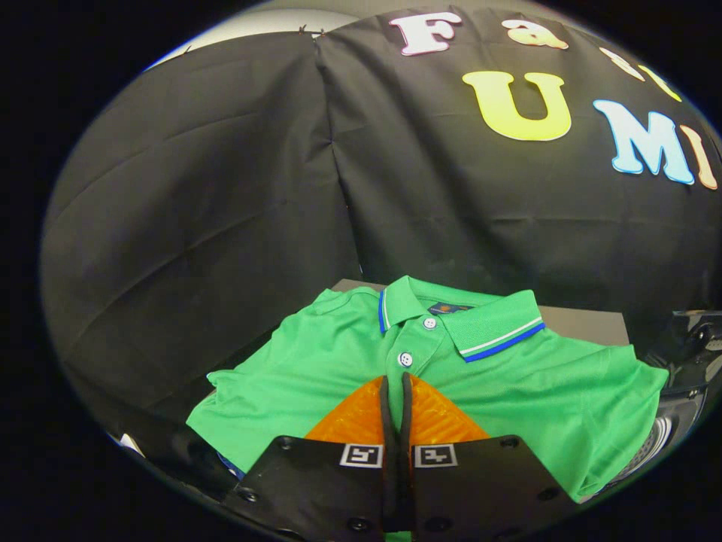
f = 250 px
What's the camera depth reading for the point at (x=310, y=236)? Reply in plain English. Depth: 28.3 in.
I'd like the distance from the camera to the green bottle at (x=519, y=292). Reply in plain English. I don't see any green bottle in this image.
Q: distance between the point at (x=387, y=182) and the point at (x=373, y=244)? Reply in plain English. roughly 9.6 in
If you measured straight from the point at (x=466, y=212) to the black cloth wall at (x=215, y=226) with a ruler, what would you get? Reply in plain English. The distance is about 28.0 in.
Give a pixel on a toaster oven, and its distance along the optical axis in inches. I'd need a view that shows the toaster oven, and this one doesn't.
